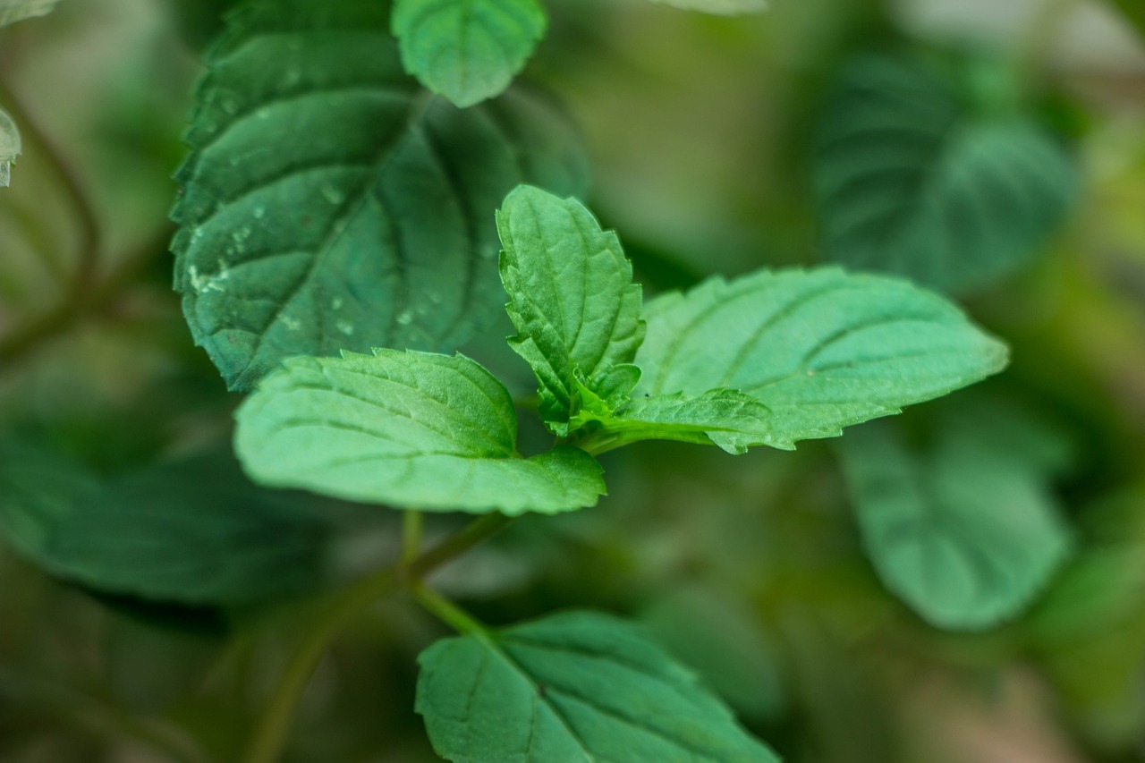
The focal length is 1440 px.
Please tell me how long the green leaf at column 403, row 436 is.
1.1 inches
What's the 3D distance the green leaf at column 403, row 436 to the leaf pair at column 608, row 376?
0.9 inches
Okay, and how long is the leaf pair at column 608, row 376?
2.6 inches
